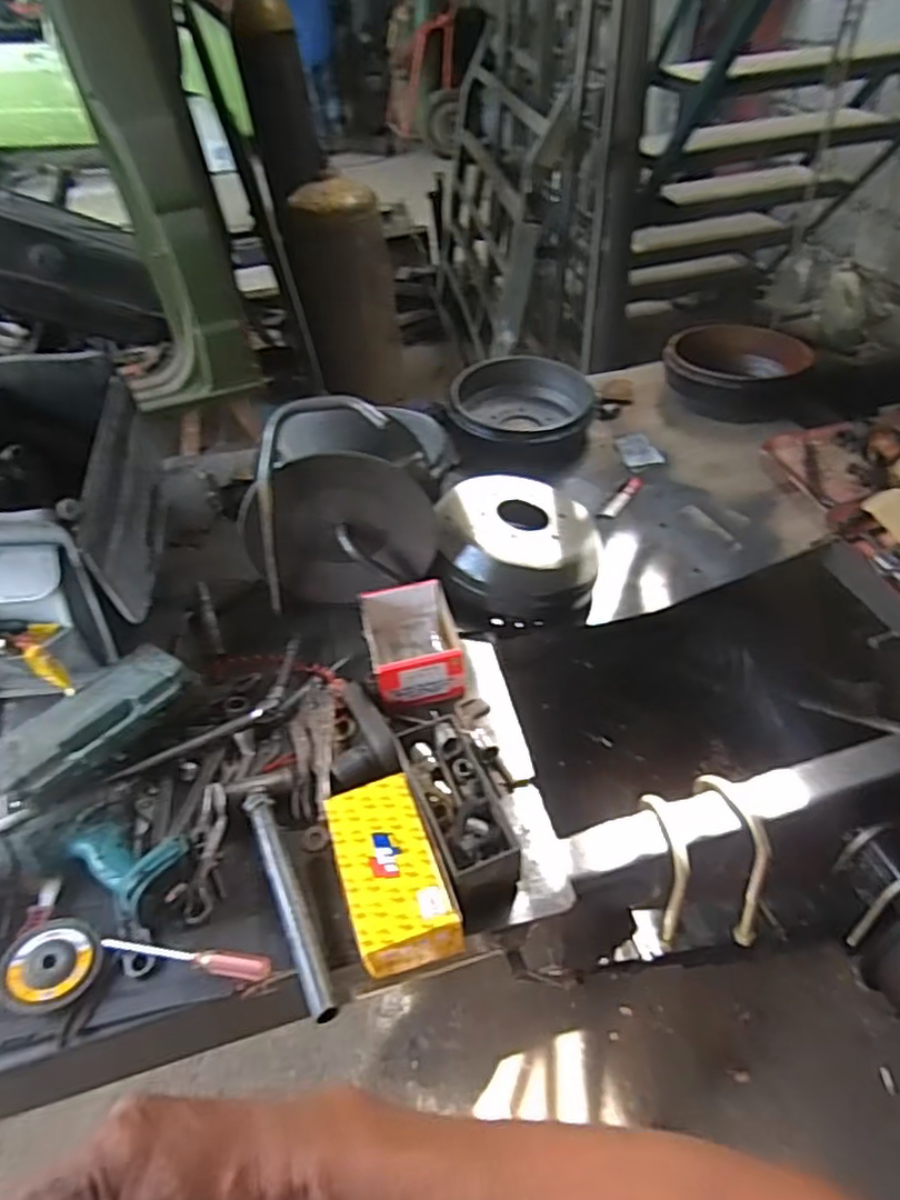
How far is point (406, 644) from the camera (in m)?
1.030
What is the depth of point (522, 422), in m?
1.509
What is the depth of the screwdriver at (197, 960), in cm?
76.0
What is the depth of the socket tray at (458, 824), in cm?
85.8
